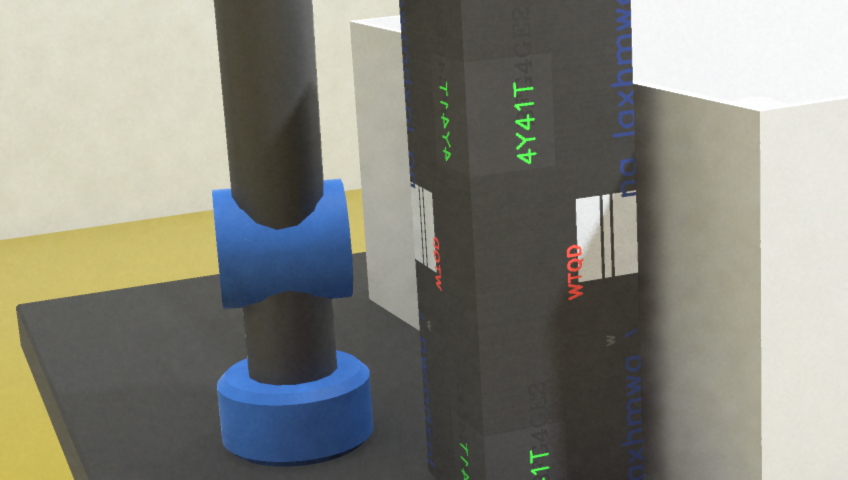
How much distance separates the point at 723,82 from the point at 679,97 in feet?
1.425

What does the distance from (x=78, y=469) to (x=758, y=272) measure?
1.154 feet

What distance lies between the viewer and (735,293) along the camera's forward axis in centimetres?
58.5

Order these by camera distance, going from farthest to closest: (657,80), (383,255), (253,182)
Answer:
(657,80) > (383,255) > (253,182)

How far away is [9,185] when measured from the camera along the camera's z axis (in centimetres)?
406.4

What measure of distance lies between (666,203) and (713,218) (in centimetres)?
3.3

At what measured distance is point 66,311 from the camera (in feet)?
3.163

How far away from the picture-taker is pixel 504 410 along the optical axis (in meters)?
0.613

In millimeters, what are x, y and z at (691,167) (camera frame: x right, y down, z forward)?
(103, -28, 599)

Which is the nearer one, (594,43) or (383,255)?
(594,43)

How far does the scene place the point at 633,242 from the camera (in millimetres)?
617

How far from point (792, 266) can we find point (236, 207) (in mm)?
247

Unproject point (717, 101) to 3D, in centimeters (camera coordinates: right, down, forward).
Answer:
(10.9, -5.1, 57.7)

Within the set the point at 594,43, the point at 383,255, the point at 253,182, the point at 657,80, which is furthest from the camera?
the point at 657,80

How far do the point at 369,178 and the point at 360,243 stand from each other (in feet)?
9.550

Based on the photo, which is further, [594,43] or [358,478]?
[358,478]

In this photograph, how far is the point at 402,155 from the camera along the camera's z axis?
0.866 meters

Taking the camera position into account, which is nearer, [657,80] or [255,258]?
[255,258]

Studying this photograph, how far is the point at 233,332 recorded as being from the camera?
90.2 cm

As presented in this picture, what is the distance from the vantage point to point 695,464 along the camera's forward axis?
0.631 meters

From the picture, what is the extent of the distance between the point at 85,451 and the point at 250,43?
0.725 ft

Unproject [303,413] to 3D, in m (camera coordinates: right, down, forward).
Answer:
(-0.054, 0.077, 0.692)

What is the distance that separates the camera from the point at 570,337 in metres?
0.617
